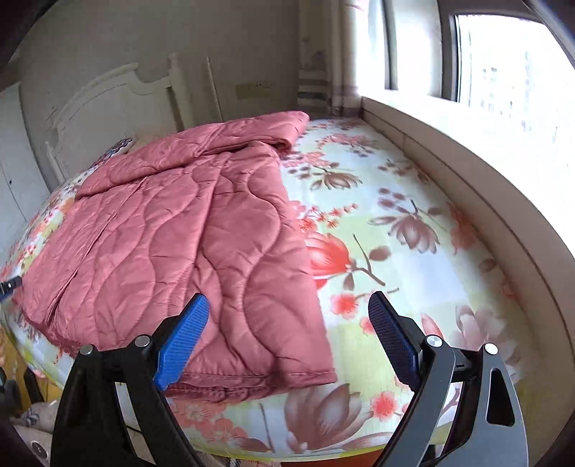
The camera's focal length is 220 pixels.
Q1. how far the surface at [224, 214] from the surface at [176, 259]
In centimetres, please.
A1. 6.1 centimeters.

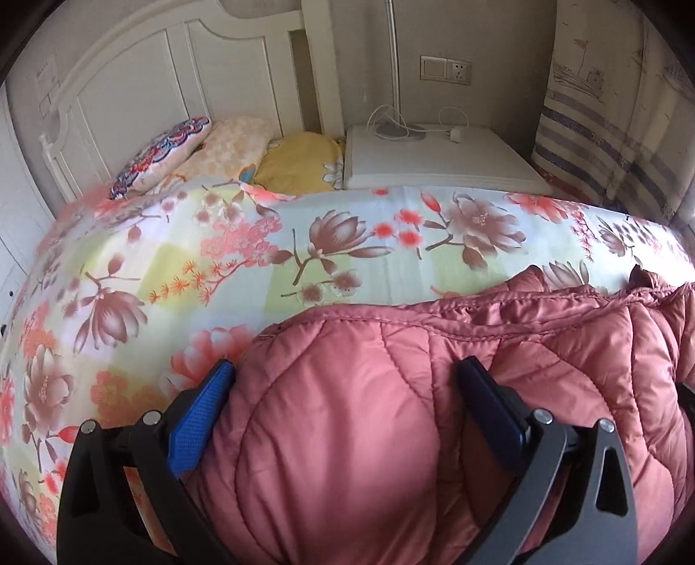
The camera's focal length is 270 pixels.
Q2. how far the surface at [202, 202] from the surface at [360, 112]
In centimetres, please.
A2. 71.8 centimeters.

